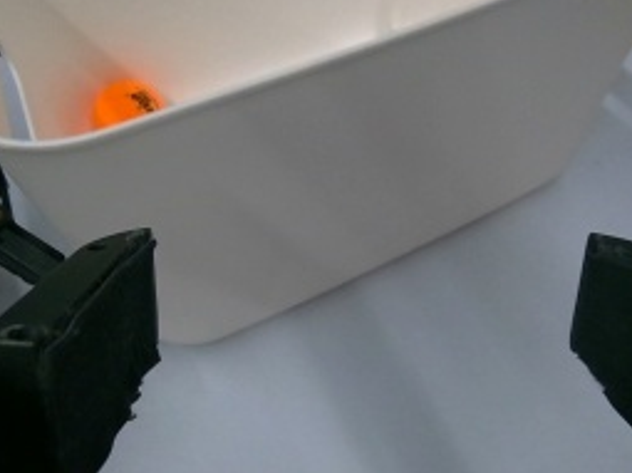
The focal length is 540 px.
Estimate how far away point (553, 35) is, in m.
0.180
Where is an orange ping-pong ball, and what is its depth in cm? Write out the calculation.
Location: (127, 100)
Opposite edges: (95, 110), (154, 90)
Span in pixels = sqrt((154 - 95)**2 + (110 - 90)**2) = 62 px
True span ~ 3.8 cm
Distance = focal length * true span / span in pixels = 540 * 3.8 / 62 = 33.1 cm
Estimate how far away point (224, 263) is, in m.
0.198
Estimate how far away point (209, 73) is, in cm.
33.8
